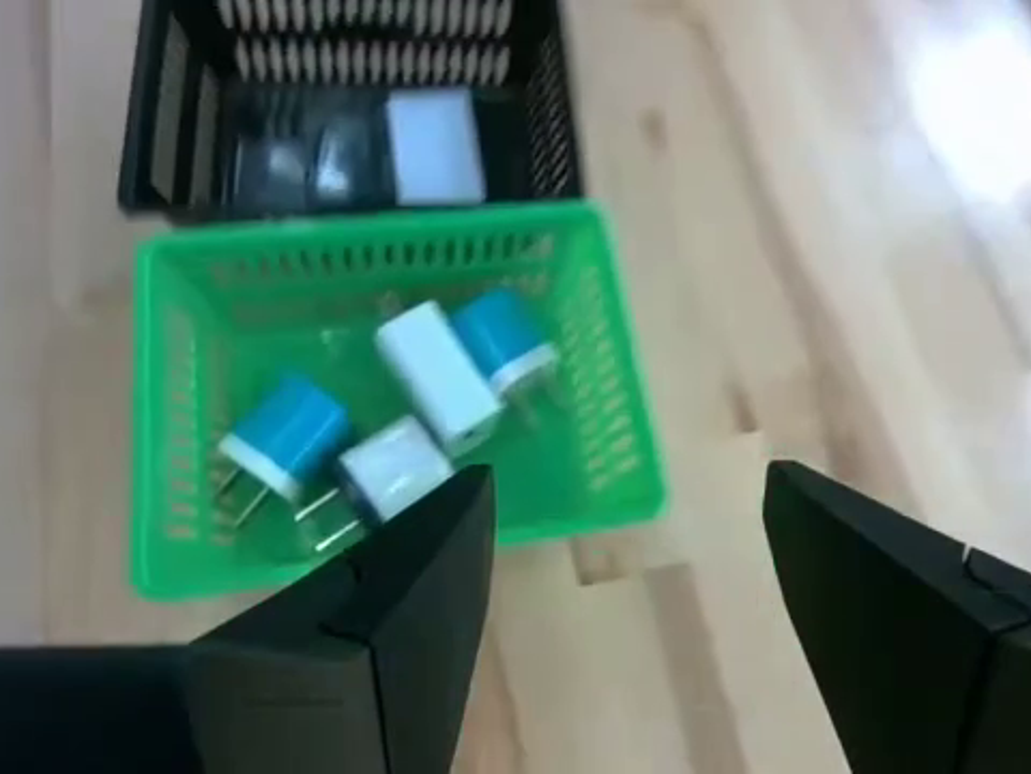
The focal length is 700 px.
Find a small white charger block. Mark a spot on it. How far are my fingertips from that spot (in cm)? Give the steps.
Where the fingertips would meet: pixel (647, 503), depth ≈ 10.9 cm
Small white charger block: pixel (447, 388), depth ≈ 23.8 cm
Forward = object depth - fingertip depth = 23.8 - 10.9 = 12.9 cm
Right of the fingertips ≈ -5.5 cm
Down from the fingertips ≈ -1.7 cm
Distance = √(forward² + right² + down²) = √(12.9² + (-5.5)² + (-1.7)²) = 14.1 cm
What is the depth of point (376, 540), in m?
0.078
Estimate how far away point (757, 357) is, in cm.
30.2
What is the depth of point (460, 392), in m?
0.238
